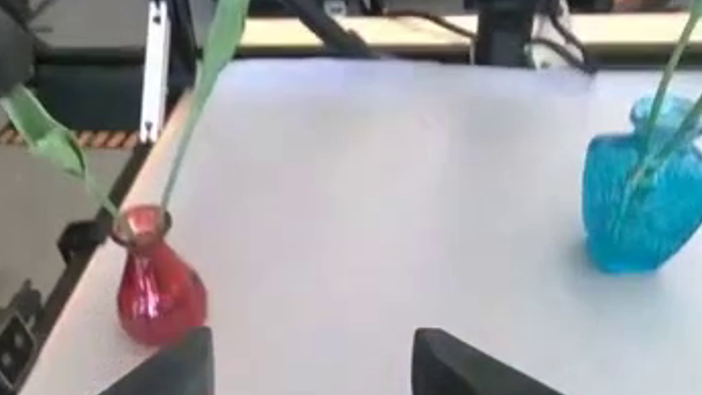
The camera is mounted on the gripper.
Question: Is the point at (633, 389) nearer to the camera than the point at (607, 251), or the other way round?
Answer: The point at (633, 389) is closer.

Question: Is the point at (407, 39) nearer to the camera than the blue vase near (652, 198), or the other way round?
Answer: The blue vase near (652, 198) is closer.

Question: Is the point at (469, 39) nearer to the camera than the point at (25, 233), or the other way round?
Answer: The point at (469, 39) is closer.

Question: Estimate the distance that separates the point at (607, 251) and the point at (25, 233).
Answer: It comes to 67.5 inches.

